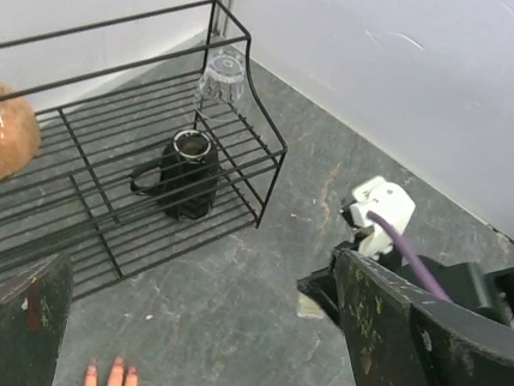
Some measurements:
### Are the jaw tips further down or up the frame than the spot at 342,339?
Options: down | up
up

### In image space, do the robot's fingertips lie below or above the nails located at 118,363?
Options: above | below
above

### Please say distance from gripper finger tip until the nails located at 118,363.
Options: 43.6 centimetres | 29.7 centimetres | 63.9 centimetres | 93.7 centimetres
43.6 centimetres

